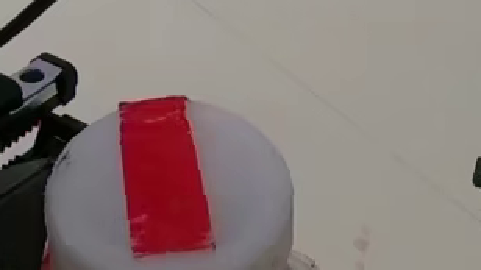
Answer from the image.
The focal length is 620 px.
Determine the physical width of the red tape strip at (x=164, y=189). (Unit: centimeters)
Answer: Roughly 1.2 cm.
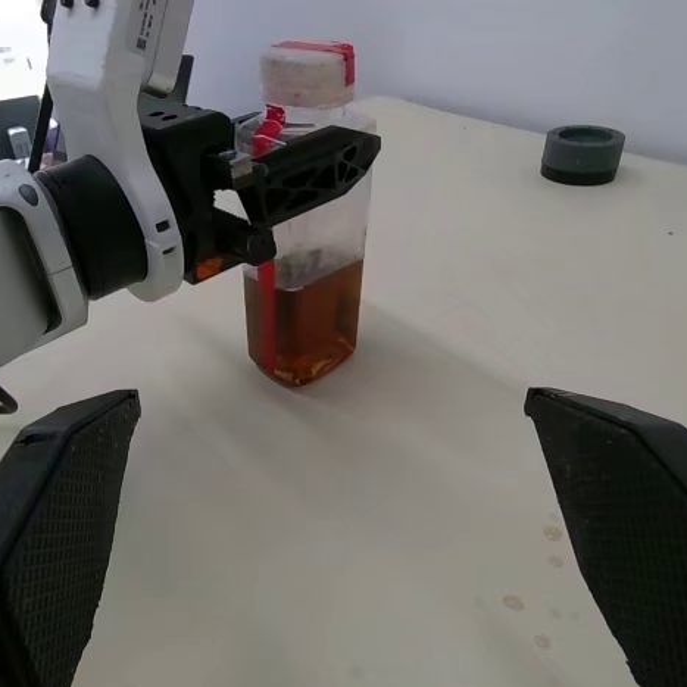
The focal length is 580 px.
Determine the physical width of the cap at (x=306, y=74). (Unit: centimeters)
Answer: Roughly 2.3 cm.
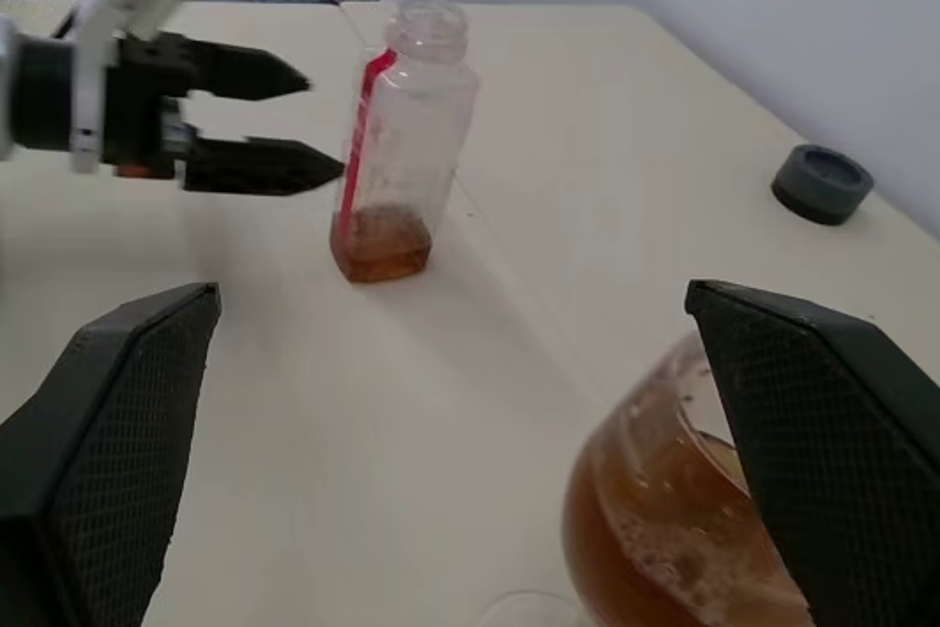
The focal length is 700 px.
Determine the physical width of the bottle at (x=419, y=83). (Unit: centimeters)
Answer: Roughly 5.6 cm.
